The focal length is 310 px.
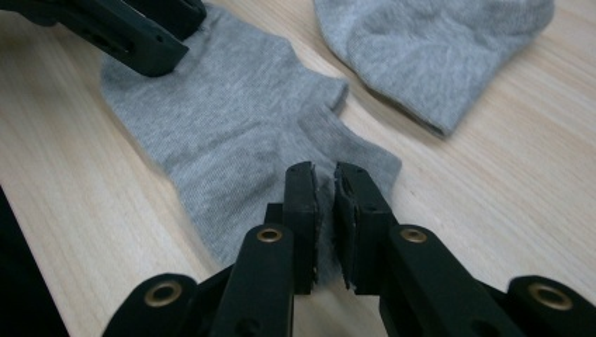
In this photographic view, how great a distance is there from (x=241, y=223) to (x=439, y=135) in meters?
0.088

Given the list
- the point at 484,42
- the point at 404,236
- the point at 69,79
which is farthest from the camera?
the point at 69,79

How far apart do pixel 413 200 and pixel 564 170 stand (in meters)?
0.060

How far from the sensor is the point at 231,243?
0.094 metres

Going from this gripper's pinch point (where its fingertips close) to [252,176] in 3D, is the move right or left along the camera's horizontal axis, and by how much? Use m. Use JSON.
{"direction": "left", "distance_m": 0.024}

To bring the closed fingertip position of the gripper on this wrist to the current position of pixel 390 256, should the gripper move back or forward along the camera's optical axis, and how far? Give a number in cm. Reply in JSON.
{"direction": "back", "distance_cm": 4.7}

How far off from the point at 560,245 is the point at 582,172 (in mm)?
33

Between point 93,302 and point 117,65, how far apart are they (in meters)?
0.103

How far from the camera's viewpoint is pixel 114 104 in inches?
5.37

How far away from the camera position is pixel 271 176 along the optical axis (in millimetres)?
102

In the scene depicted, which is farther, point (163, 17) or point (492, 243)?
point (163, 17)

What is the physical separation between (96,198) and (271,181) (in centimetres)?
7.6

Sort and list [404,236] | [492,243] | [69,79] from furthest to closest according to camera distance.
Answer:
1. [69,79]
2. [492,243]
3. [404,236]

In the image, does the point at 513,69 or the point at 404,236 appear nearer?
the point at 404,236

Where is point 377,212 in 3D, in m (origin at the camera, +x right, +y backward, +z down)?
(0.018, -0.069, 0.010)

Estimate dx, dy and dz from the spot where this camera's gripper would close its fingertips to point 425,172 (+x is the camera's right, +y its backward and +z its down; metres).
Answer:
(0.041, -0.007, -0.005)

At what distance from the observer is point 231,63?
14.2cm

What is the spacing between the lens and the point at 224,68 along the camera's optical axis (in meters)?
0.141

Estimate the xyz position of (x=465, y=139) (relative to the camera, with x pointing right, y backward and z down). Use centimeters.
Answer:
(6.9, -12.5, -1.2)

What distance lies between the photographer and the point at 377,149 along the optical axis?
10.1 cm

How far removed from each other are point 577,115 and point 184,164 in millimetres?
158

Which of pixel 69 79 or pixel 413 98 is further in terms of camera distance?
pixel 69 79

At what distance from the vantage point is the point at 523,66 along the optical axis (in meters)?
0.139

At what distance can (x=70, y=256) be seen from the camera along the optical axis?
0.113 m

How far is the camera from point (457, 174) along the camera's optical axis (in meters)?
0.118

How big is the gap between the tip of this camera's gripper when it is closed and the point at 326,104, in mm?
30

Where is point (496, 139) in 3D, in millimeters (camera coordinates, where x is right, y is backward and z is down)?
(81, -124, -12)
